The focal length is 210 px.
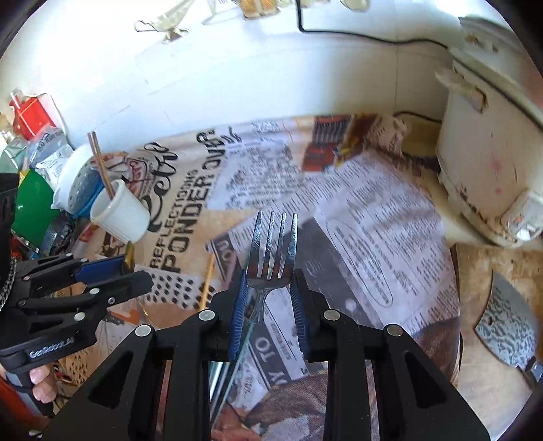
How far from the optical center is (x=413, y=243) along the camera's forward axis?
0.698 feet

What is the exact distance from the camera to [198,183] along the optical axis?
371 millimetres

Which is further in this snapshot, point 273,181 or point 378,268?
point 273,181

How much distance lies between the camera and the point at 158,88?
11.92 inches

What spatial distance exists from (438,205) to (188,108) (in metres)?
0.463

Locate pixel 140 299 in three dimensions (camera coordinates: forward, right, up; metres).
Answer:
(0.266, -0.192, -0.115)

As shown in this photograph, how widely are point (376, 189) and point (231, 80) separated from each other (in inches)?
11.46

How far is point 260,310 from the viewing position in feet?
0.725

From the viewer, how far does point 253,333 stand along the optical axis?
209 millimetres

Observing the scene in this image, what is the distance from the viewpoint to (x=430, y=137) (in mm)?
260

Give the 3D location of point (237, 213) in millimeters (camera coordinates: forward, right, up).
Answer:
(306, -41, 16)

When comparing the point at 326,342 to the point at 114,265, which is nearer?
the point at 326,342

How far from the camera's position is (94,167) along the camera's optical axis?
37.8cm

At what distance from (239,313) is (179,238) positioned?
0.844 ft

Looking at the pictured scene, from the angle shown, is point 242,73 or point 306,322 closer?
point 306,322

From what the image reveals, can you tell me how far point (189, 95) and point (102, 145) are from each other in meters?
0.337

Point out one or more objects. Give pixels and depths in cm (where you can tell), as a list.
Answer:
- white bowl (73, 176)
- wooden board (482, 271)
- silver fork (270, 278): 11.9 cm
- cleaver (509, 326)
- green box (31, 207)

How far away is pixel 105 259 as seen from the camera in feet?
0.451
